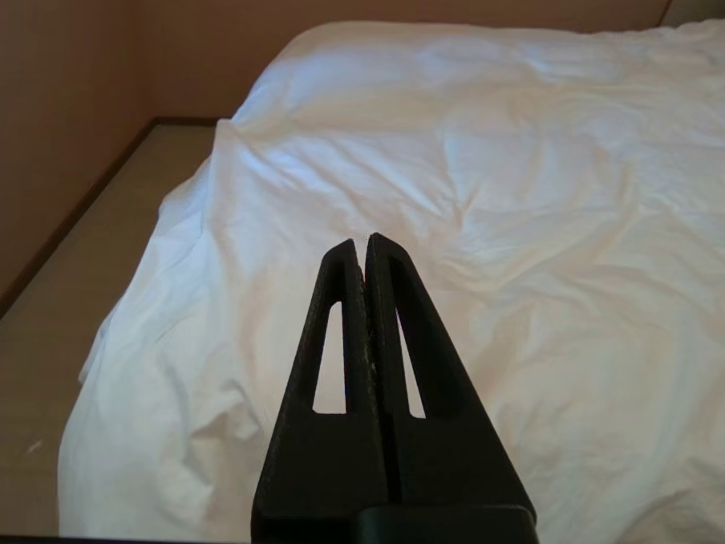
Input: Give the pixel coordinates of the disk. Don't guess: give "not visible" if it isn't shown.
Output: not visible
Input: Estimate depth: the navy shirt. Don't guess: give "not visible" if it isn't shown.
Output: not visible
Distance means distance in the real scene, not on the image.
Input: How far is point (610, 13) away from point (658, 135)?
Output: Around 6 feet.
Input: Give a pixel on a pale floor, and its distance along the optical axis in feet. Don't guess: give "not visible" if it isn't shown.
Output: (2, 384), 4 feet
